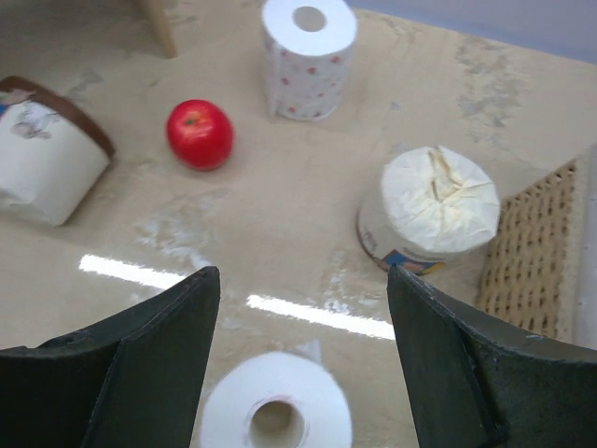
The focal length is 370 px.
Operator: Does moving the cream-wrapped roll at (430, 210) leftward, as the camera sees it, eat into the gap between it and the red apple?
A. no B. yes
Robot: B
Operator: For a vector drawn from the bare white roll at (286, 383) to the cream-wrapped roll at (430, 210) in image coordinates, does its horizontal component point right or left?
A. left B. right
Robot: B
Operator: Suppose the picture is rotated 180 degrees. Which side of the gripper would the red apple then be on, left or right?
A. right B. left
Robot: A
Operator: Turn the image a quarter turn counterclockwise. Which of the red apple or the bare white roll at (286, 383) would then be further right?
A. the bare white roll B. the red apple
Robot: A
